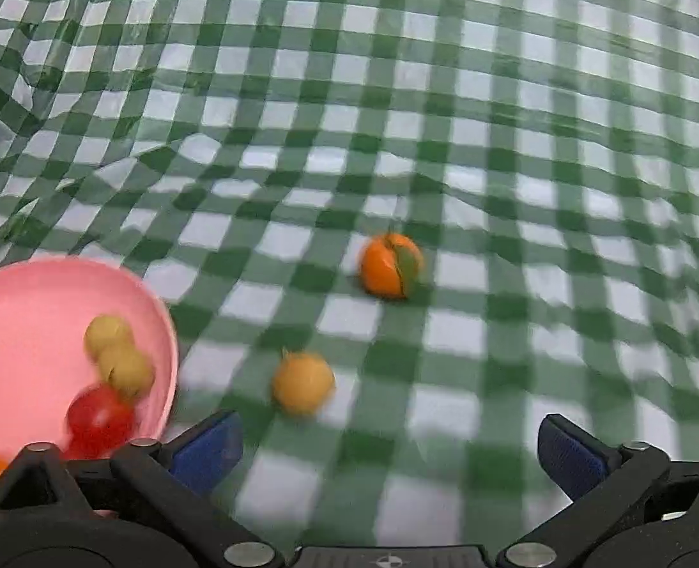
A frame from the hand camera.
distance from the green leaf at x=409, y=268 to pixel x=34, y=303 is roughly 23 centimetres
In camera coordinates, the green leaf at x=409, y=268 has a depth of 27 centimetres.
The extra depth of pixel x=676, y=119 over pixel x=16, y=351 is 16 centimetres.
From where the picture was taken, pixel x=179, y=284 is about 29 centimetres away.
